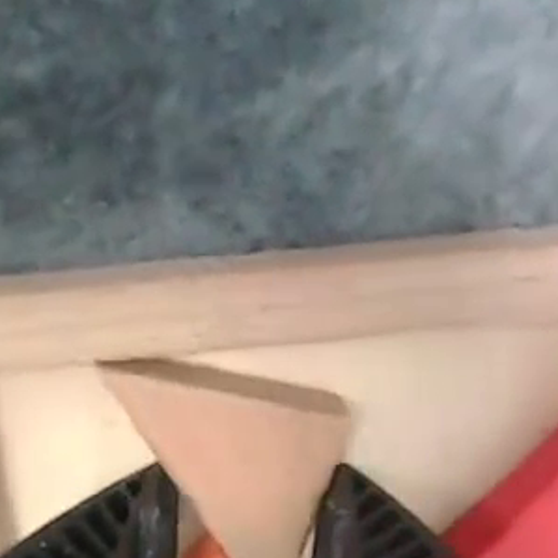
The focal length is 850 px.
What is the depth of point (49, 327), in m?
0.102
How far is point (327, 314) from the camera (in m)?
0.105
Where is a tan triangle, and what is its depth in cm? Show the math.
Position in the image: (251, 446)
Edges: (181, 489), (325, 391)
Apparent size = √((325 - 181)² + (489 - 391)²) = 174 px
Physical size ≈ 2.3 cm
Depth = focal length × physical size / apparent size = 850 × 2.3 / 174 = 11.2 cm
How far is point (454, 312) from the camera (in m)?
0.107
